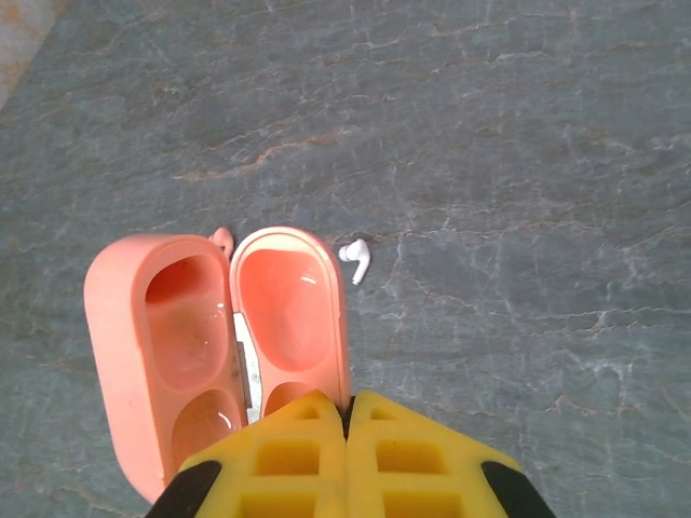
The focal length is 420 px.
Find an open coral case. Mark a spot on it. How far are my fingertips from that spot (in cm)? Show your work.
Where the fingertips would meet: pixel (351, 414), depth ≈ 9.3 cm
Open coral case: pixel (216, 345), depth ≈ 8.7 cm
Forward = object depth - fingertip depth = 8.7 - 9.3 = -0.6 cm
Right of the fingertips ≈ -2.8 cm
Down from the fingertips ≈ -1.6 cm
Distance = sqrt(forward^2 + right^2 + down^2) = sqrt((-0.6)^2 + (-2.8)^2 + (-1.6)^2) = 3.3 cm
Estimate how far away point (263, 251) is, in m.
0.083
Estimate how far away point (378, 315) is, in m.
0.301
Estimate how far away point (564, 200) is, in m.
0.286
